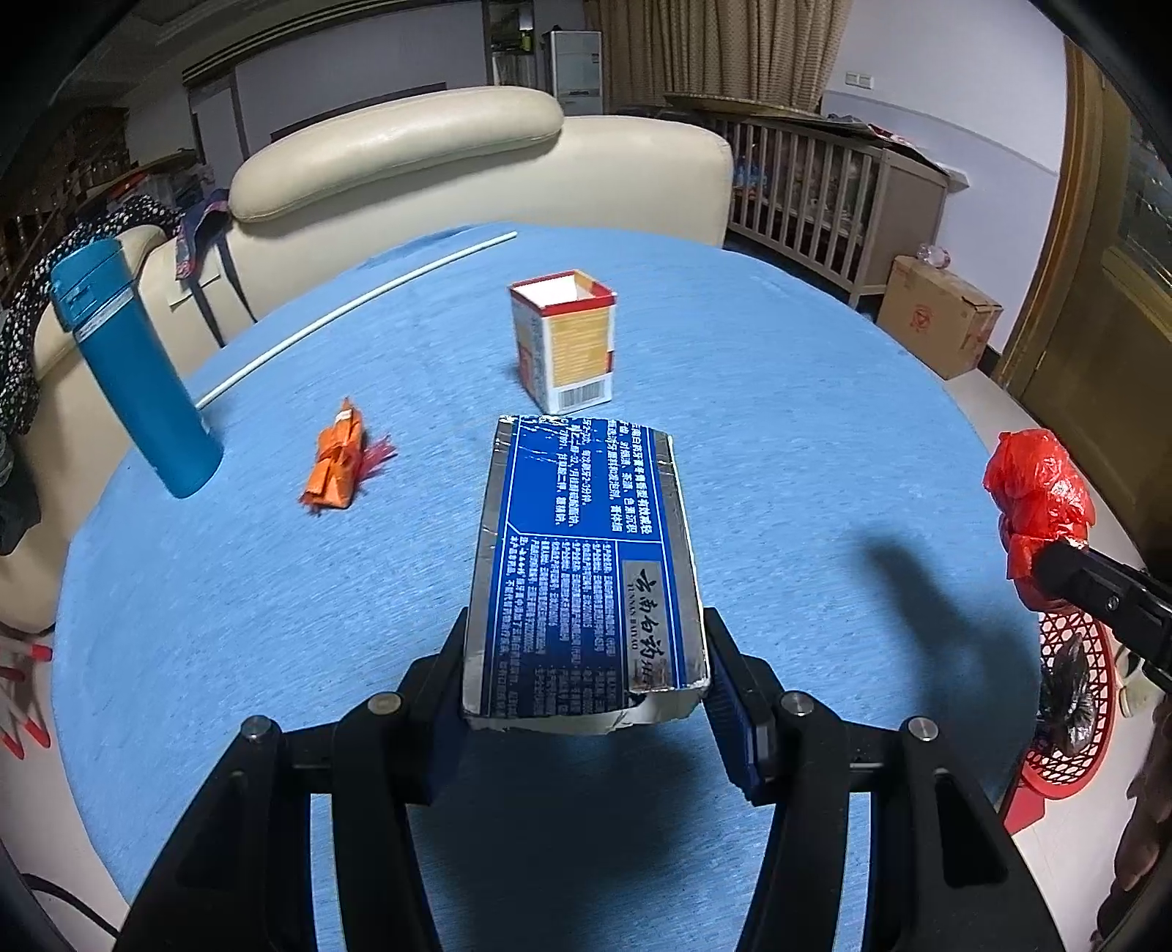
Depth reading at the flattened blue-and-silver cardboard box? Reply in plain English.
Approximately 10.7 centimeters.
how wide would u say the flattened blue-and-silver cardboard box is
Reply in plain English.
Roughly 5.4 centimeters.
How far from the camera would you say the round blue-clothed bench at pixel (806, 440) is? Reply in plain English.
Estimated at 27.0 centimeters.
